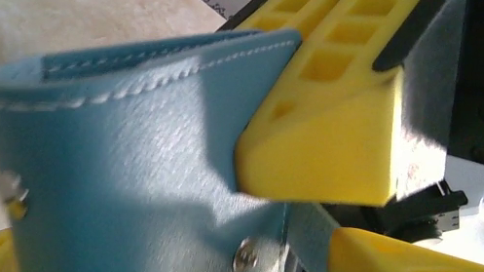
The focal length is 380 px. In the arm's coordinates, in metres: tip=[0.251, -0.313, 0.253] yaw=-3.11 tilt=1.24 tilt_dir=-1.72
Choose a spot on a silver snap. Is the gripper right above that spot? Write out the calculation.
Silver snap: at (242, 264)
Spot straight below the gripper: (188, 246)
Error right in the image ~ 0.008 m
Error up in the image ~ -0.006 m
Image right, in the arm's axes = (cos(yaw), sin(yaw)) = (cos(-3.11), sin(-3.11)) = (-1.000, -0.032)
Image up, in the arm's axes = (-sin(yaw), cos(yaw)) = (0.032, -1.000)
Move = error right * image right + error up * image up = 0.008 * (-1.000, -0.032) + (-0.006) * (0.032, -1.000) = (-0.008, 0.006) m
Target = tip + move = (0.251, -0.313) + (-0.008, 0.006) = (0.243, -0.307) m
Length of the move = sqrt((-0.008)**2 + 0.006**2) = 0.010 m
Lined up (within 0.02 m)? 0.010 < 0.02, so yes
